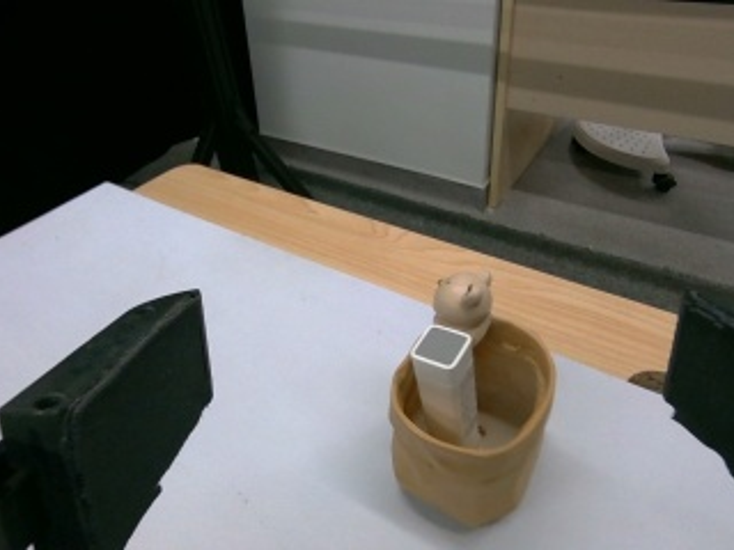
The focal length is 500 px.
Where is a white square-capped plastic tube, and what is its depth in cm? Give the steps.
Pixel: (443, 347)
Endpoints: (418, 389), (473, 384)
Span in the image = √((473 - 418)² + (389 - 384)²) = 55 px
Actual span ≈ 2.3 cm
Depth = focal length × actual span / span in the image = 500 × 2.3 / 55 = 20.9 cm
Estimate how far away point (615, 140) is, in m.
1.614
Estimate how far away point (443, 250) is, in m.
0.436
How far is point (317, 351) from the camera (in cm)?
33.2
